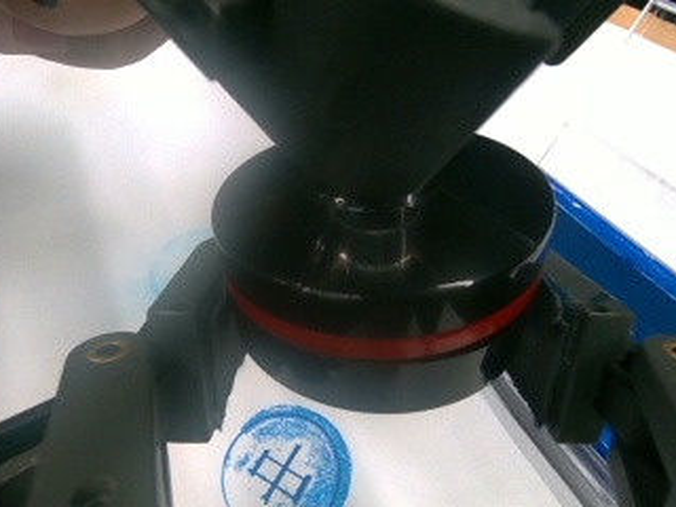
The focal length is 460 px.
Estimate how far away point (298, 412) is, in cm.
16.4
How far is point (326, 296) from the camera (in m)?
0.07
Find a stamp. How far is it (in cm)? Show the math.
Pixel: (286, 461)
Edges: (224, 456), (349, 456)
Size in pixels = 349 − 224 = 125 px
True size ≈ 4.2 cm
Distance = focal length × true size / size in pixels = 460 × 4.2 / 125 = 15.5 cm
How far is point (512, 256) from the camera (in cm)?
6.9
